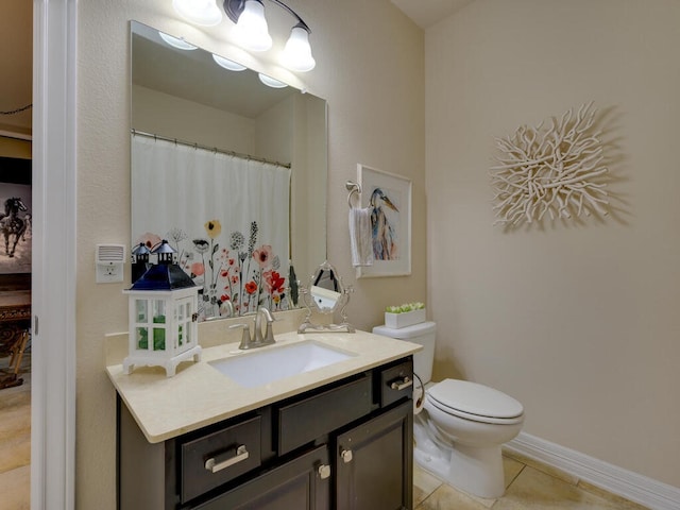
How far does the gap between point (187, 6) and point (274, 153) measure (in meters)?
0.61

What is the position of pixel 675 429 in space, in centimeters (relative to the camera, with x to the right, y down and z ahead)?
(154, 80, 151)

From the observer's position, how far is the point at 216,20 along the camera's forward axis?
1265 mm

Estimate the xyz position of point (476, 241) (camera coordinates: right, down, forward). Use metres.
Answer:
(0.90, -0.09, 2.16)

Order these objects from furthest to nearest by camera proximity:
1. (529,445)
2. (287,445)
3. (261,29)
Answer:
(529,445)
(261,29)
(287,445)

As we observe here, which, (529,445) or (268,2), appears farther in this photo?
(529,445)

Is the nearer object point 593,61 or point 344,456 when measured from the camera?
point 344,456

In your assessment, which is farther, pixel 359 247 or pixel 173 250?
pixel 359 247

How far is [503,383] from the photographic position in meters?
2.05

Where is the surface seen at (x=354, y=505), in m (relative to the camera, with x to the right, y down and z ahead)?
(0.05, 0.83, 1.10)

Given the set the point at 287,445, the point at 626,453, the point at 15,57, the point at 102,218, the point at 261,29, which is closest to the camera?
the point at 287,445

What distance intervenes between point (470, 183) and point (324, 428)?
1798 mm

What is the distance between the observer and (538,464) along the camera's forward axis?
1.87 meters

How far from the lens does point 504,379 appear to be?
2047 millimetres

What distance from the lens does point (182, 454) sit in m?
0.73

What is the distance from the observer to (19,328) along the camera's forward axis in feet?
9.53

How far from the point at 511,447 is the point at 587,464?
37 centimetres

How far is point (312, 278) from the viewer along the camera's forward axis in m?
1.68

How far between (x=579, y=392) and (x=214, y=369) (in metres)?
1.88

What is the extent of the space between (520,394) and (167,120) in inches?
91.4

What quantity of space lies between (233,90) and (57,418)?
1328mm

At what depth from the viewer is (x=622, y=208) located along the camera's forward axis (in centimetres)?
164

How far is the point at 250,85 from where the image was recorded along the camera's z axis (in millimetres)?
1470
